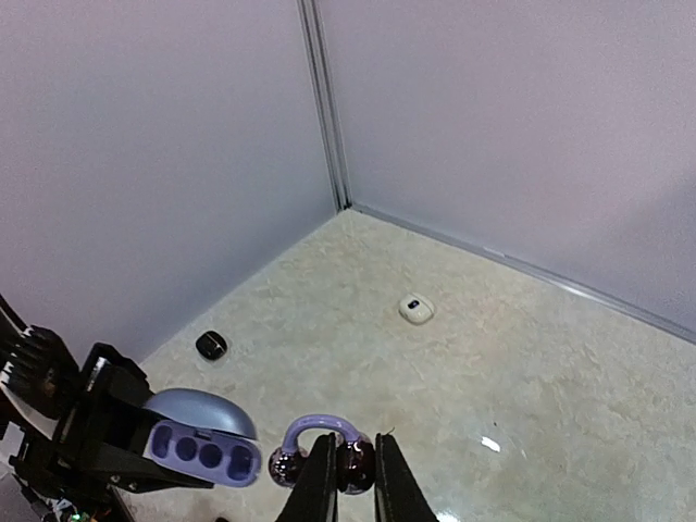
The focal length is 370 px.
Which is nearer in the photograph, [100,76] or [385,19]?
[100,76]

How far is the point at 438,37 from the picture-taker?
51.1 cm

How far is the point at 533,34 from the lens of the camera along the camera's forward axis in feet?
1.341

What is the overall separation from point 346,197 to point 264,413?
1.856 ft

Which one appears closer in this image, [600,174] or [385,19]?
[600,174]

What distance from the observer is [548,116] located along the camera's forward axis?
46.6cm

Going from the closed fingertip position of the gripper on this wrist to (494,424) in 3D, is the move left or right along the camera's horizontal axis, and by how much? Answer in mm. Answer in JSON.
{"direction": "right", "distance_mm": 181}

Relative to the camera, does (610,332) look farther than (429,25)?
No

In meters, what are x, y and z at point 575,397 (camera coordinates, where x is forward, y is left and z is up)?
(0.413, -0.305, -0.186)

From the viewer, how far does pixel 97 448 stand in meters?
0.162

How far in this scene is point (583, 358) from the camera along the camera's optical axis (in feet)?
1.494

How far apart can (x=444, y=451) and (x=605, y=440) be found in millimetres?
214

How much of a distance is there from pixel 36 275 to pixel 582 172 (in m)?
0.845

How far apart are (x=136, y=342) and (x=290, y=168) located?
47.0 centimetres

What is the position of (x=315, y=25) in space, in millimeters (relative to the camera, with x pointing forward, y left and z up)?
(643, 68, 471)

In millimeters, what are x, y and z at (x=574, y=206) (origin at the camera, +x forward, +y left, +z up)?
(512, -358, 85)

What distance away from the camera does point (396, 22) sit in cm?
54.1

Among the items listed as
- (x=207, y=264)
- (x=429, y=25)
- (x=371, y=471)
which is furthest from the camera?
(x=207, y=264)

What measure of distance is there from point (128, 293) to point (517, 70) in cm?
72.3

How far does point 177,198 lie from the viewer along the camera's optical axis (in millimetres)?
589

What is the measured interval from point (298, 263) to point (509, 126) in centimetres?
46.2

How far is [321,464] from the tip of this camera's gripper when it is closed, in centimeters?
2.1

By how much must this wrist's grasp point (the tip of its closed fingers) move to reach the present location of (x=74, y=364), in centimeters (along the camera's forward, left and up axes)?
(6.3, 15.0, -0.4)

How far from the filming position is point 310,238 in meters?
0.789

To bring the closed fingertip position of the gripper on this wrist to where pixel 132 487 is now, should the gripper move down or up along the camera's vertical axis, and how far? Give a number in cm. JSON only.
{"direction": "down", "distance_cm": 9.5}

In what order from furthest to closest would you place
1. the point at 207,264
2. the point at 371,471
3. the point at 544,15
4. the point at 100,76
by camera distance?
the point at 207,264 → the point at 100,76 → the point at 544,15 → the point at 371,471

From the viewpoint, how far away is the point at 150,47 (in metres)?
0.449
